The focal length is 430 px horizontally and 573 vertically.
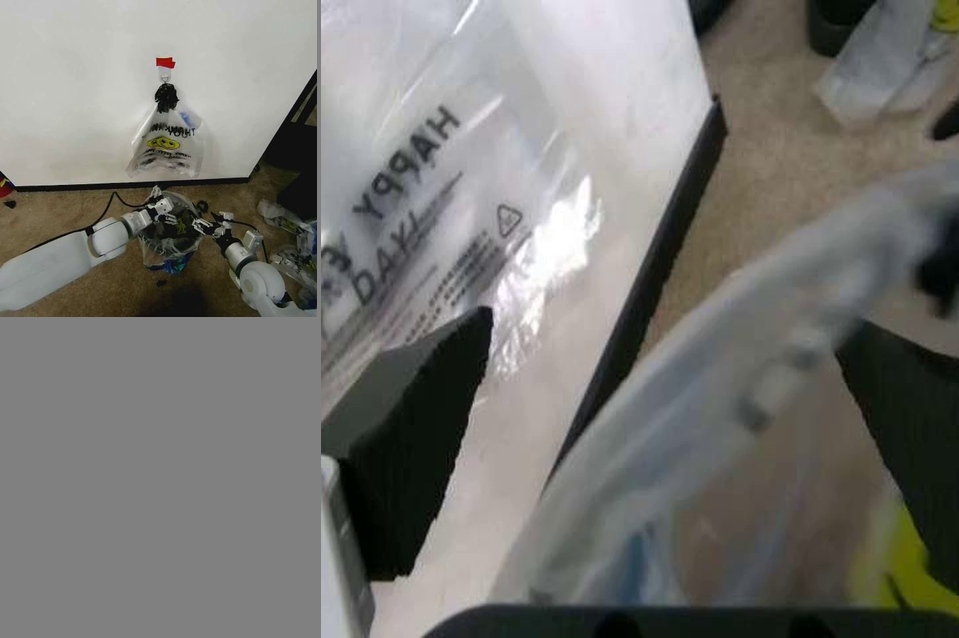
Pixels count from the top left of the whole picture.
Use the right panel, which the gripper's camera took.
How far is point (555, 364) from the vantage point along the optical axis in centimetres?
43.2

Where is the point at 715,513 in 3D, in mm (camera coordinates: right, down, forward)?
(71, 138, 410)

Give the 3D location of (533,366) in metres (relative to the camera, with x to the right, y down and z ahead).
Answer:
(-0.100, 0.034, 0.408)

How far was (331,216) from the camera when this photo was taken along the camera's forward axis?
23.1 cm

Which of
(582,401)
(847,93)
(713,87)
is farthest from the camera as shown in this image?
(713,87)

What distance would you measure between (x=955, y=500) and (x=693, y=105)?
1.875 feet

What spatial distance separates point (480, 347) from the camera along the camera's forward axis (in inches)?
4.47

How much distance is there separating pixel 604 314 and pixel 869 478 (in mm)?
282

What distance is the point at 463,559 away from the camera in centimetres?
36.5

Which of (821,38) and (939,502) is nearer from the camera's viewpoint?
(939,502)

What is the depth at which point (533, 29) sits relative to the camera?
1.214 ft

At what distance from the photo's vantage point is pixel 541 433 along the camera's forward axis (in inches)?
16.68

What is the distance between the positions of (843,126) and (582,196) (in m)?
0.424

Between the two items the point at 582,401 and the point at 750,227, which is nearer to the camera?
the point at 582,401

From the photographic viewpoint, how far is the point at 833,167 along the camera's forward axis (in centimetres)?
55.8

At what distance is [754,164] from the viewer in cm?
62.3

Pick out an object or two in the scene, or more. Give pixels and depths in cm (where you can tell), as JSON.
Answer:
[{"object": "smiley-printed bag", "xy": [347, 199], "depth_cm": 23.5}, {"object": "garbage bag", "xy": [760, 385]}, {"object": "black baseboard", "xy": [654, 287], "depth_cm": 55.3}]

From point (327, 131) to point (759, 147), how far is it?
54.9 centimetres
